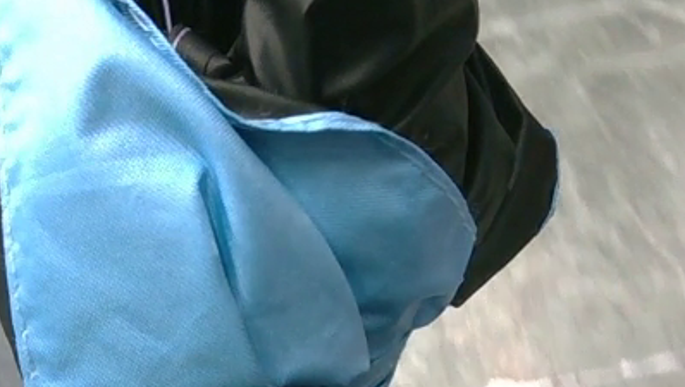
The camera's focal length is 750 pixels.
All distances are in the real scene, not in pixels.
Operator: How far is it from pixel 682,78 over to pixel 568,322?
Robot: Looks like 4.6 in.
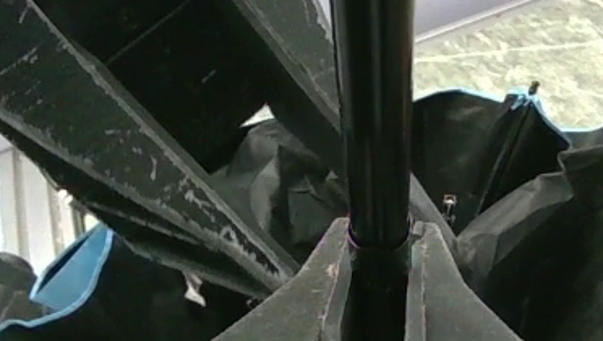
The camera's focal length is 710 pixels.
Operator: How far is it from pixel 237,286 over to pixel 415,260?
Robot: Looks like 2.5 in.
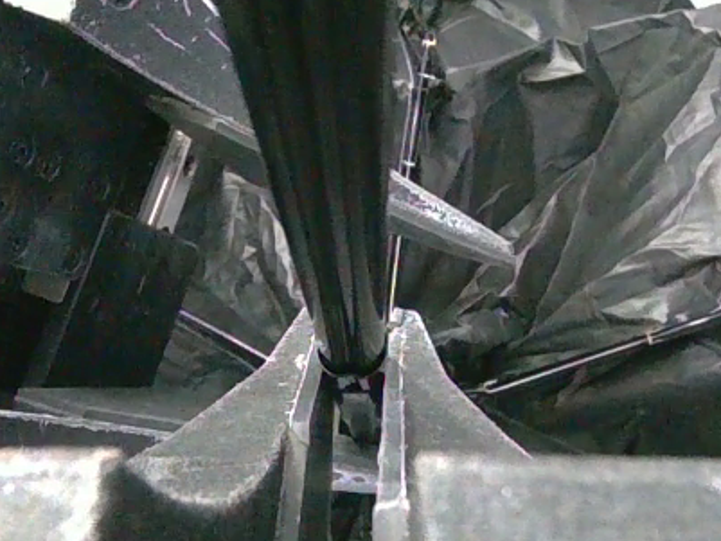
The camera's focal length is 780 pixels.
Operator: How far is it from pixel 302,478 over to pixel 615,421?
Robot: Looks like 9.9 in.
